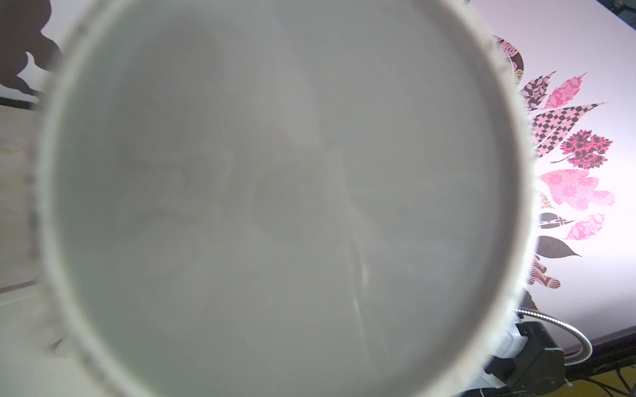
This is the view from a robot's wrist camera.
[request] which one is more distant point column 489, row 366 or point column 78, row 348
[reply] Point column 489, row 366
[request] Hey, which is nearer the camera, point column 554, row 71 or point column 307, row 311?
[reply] Point column 307, row 311
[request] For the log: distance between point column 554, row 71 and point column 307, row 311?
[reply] 31.9 inches
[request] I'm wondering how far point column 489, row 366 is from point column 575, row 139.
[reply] 22.2 inches
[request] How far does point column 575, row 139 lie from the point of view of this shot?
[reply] 21.0 inches
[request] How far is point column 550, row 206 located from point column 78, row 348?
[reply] 32.1 inches
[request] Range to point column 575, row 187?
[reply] 21.1 inches
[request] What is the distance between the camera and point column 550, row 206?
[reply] 22.0 inches
